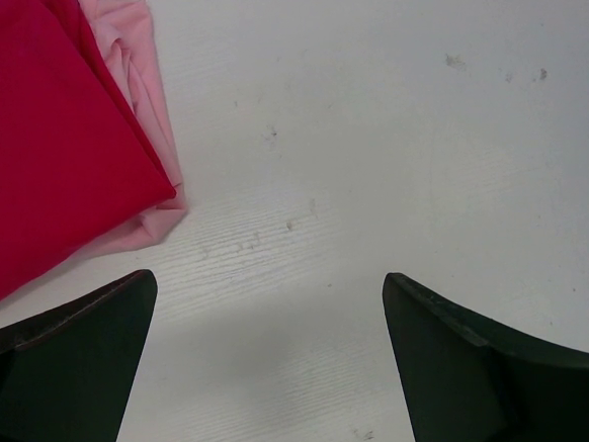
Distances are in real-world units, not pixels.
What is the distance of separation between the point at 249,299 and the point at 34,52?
0.257 metres

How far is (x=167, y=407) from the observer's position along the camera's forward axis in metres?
0.314

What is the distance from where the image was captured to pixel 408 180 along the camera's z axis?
0.370 metres

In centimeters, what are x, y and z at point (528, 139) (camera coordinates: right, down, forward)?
(22.8, -8.0, 39.1)

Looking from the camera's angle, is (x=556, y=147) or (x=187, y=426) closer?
(x=187, y=426)

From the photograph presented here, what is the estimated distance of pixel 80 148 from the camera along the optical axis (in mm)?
292

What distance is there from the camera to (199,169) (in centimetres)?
35.0

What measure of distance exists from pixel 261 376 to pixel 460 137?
28.7cm

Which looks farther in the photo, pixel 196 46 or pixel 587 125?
pixel 587 125

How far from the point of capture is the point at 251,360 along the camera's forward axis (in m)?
0.328

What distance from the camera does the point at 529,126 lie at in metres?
0.394

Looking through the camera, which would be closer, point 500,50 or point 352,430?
point 352,430

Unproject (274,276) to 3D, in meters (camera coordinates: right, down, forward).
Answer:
(-0.017, 0.048, 0.342)

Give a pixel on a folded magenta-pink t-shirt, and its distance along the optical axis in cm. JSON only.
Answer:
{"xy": [34, 148], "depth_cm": 29.1}

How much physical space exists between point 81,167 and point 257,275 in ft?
0.531

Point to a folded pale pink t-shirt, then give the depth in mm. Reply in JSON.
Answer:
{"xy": [141, 107], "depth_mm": 336}

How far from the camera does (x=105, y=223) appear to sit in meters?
0.286

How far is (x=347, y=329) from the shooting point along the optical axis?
0.341 metres

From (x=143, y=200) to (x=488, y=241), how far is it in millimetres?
304
